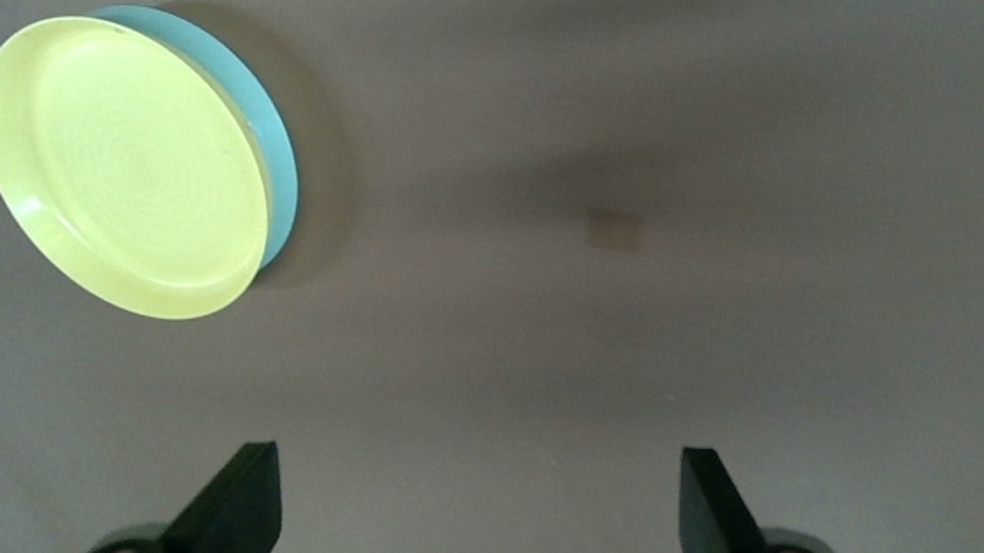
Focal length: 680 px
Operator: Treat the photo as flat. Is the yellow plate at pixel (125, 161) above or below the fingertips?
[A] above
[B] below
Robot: [A] above
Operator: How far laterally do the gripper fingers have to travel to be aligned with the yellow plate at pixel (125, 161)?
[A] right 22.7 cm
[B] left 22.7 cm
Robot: [B] left 22.7 cm
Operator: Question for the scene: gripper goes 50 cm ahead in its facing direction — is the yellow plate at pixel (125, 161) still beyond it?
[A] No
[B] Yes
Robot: [A] No
